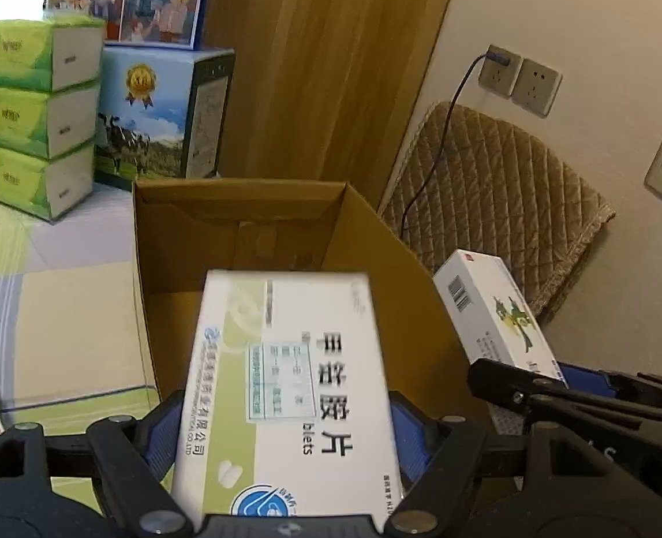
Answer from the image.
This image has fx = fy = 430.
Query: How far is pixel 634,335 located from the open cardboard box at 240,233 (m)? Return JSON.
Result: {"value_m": 0.624}
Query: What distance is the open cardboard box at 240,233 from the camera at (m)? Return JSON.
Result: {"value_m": 0.407}
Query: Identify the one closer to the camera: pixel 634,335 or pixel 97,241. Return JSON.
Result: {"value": "pixel 97,241"}
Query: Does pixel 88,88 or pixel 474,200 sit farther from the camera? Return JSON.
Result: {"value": "pixel 474,200"}
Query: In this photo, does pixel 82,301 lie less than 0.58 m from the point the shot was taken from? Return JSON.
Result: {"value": true}
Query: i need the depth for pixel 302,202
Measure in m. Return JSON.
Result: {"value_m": 0.413}
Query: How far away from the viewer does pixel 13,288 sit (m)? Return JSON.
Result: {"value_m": 0.358}
